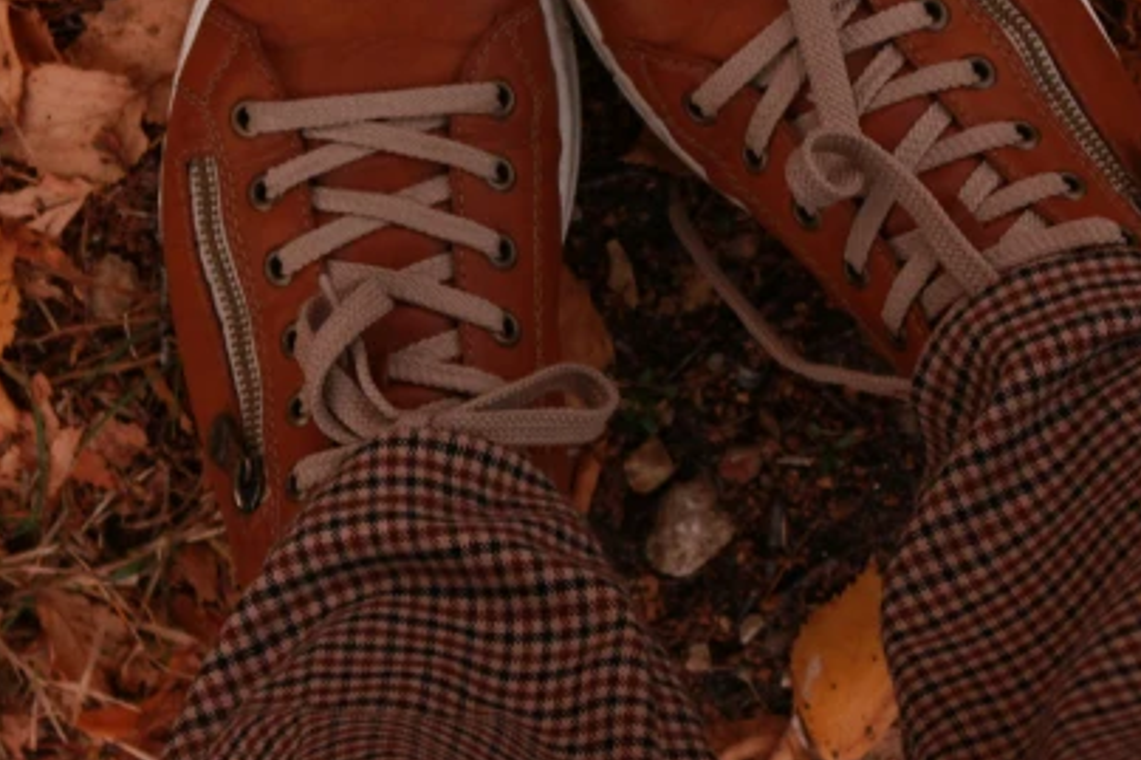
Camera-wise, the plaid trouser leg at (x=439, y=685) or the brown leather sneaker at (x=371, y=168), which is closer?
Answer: plaid trouser leg
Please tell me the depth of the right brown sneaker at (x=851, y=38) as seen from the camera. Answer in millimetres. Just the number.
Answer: 558
